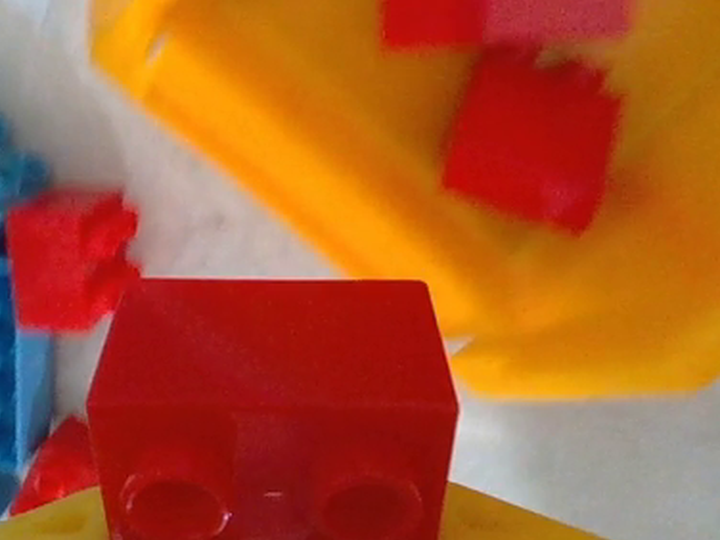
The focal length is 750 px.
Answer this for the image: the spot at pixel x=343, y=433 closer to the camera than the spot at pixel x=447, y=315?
yes

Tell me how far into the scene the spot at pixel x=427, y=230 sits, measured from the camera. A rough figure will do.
166 mm

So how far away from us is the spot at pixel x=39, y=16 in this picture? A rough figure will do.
189 mm

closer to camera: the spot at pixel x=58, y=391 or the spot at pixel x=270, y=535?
the spot at pixel x=270, y=535

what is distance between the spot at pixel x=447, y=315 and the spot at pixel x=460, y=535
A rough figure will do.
88 mm

